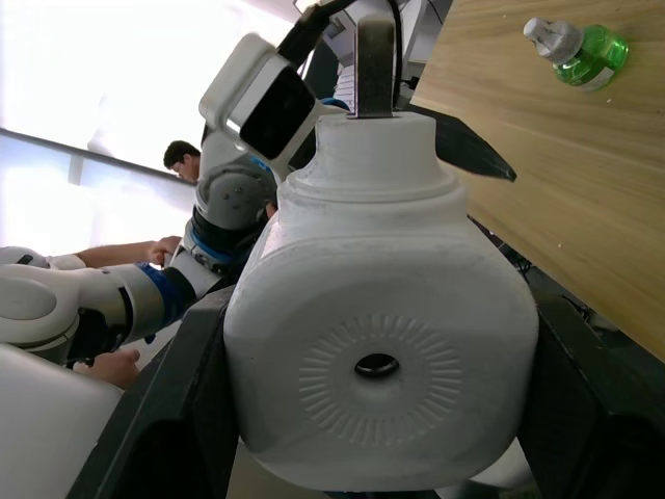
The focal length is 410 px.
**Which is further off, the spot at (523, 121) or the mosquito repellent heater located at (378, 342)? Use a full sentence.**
Measured from the camera, the farther of the spot at (523, 121) and the mosquito repellent heater located at (378, 342) is the spot at (523, 121).

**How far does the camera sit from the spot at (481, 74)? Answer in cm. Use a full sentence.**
The camera is separated from the spot at (481, 74) by 48.0 cm.

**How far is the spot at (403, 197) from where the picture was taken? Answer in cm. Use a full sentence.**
The estimated depth of the spot at (403, 197) from the camera is 6.9 cm.

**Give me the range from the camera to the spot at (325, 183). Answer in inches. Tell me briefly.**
The spot at (325, 183) is at a depth of 2.9 in.

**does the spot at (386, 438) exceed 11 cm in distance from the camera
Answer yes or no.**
No

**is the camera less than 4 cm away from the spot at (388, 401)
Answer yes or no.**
No

